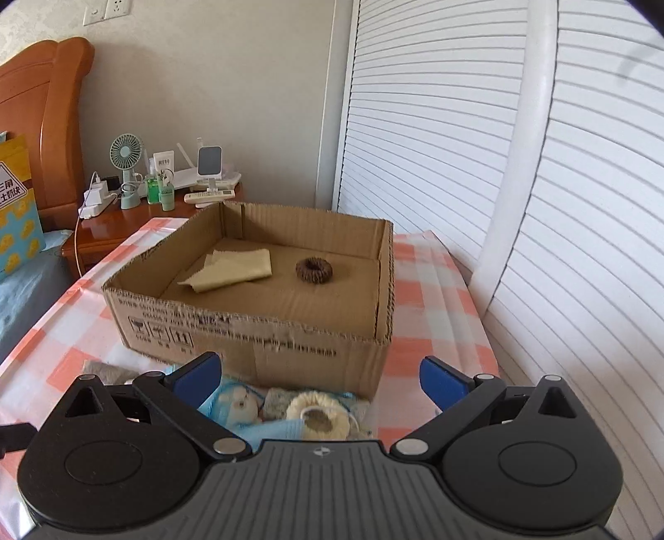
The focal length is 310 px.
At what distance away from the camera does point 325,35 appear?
2.538ft

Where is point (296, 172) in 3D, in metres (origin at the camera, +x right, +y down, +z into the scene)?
(-0.087, -0.396, 1.041)

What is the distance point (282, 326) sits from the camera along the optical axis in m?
0.208

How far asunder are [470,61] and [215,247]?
1.685 ft

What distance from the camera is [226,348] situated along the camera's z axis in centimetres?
23.1

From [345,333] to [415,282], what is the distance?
15.6 cm

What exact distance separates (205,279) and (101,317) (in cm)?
14.5

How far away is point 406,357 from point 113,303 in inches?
11.13

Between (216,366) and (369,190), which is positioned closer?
(216,366)

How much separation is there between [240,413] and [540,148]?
40.4 cm

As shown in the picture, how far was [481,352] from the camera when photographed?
300mm

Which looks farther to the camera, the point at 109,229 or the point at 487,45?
the point at 109,229

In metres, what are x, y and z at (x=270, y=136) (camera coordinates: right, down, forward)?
(-0.169, -0.497, 0.941)

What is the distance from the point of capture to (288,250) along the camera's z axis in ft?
1.449

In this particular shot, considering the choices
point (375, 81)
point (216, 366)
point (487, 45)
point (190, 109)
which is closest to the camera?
point (216, 366)

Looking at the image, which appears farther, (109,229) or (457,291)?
(109,229)

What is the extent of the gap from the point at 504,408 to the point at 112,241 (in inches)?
29.15

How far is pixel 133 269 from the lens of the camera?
27.0cm

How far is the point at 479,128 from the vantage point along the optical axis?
39.4 centimetres

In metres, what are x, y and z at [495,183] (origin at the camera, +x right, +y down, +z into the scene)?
(0.260, -0.150, 0.390)

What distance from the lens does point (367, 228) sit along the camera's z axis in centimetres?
41.9

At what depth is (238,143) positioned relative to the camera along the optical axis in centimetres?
92.6

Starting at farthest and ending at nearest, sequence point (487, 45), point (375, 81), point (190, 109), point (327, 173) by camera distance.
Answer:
point (327, 173) → point (190, 109) → point (375, 81) → point (487, 45)
